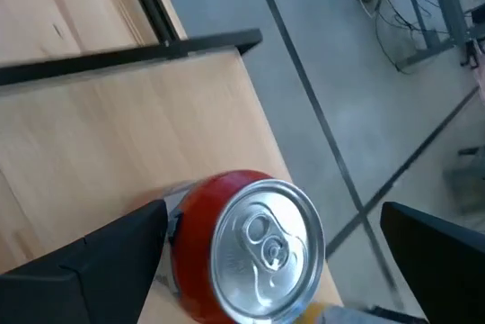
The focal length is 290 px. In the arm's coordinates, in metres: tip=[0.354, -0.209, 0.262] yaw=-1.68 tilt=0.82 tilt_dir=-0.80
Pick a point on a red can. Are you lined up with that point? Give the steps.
Red can: pixel (262, 247)
Spot straight below the gripper: (278, 211)
Error right in the picture: about -0.008 m
Error up in the picture: about -0.013 m
Picture right, in the arm's axes = (cos(yaw), sin(yaw)) = (cos(-1.68), sin(-1.68)) = (-0.109, -0.994)
Picture up, in the arm's axes = (-sin(yaw), cos(yaw)) = (0.994, -0.109)
Move = error right * picture right + error up * picture up = -0.008 * (-0.109, -0.994) + (-0.013) * (0.994, -0.109) = (-0.012, 0.009) m
New position = tip + move = (0.354, -0.209) + (-0.012, 0.009) = (0.342, -0.200) m
Length of the move = sqrt((-0.012)^2 + 0.009^2) = 0.015 m
Lined up (within 0.02 m)? 0.015 < 0.02, so yes
